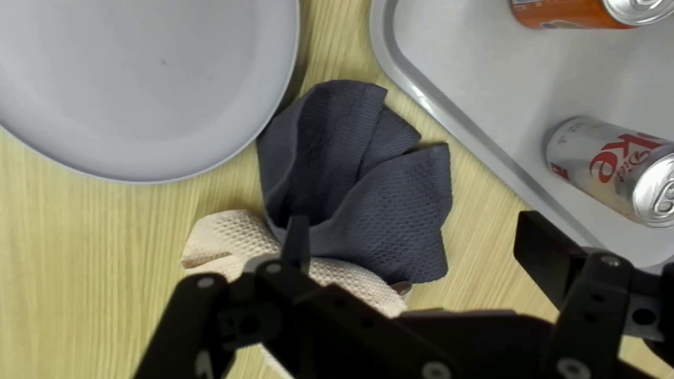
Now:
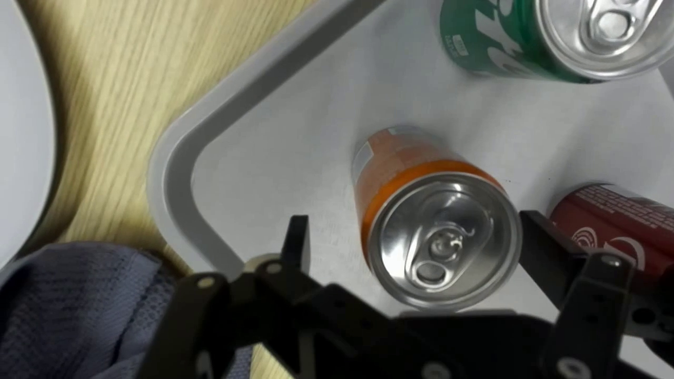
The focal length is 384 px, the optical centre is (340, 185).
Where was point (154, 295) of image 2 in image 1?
[383, 119]
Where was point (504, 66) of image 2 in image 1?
out of view
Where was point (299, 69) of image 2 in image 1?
out of view
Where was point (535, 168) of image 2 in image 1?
out of view
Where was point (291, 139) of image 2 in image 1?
out of view
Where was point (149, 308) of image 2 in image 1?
[381, 130]
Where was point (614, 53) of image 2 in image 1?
out of view
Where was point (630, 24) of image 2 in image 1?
out of view
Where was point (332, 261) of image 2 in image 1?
[505, 70]
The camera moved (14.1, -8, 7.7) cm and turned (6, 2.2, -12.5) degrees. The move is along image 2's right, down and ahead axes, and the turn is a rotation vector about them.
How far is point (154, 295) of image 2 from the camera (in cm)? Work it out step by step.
Same point in image 1: (383, 119)
Lens distortion: small
Corrected for the turn = (383, 119) rotated by (-6, -2.2, 12.5) degrees = (377, 169)
Parallax in x = 377 - 154 = 223 px
Pixels from centre = 377 - 340 = 37 px
Depth = (focal length · move right - pixels from centre · move ahead) / parallax = (384 · 14.1 - 37 · 7.7) / 223 = (5414.4 - 284.9) / 223 = 5129.5 / 223 = 23.0 cm
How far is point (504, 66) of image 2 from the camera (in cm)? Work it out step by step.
Same point in image 1: out of view, so can't triangulate
Depth ≈ 15.4 cm
